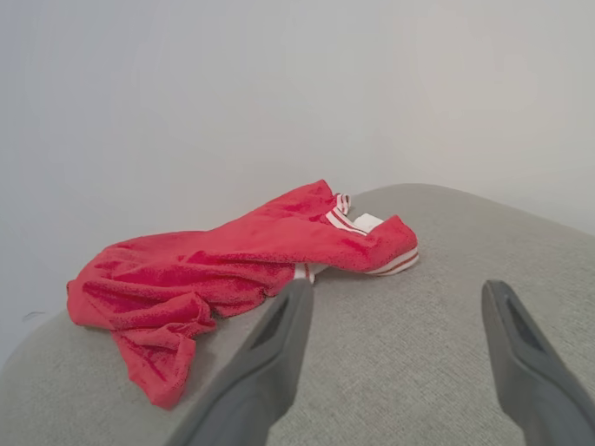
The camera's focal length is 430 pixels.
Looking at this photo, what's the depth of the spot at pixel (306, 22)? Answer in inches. 30.4in
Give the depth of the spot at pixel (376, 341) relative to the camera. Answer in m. 0.291m
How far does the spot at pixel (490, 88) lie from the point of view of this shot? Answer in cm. 54.4cm
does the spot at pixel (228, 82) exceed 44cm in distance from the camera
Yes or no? Yes
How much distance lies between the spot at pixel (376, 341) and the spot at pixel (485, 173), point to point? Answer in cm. 40.9cm
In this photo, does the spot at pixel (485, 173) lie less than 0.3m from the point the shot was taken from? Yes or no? No
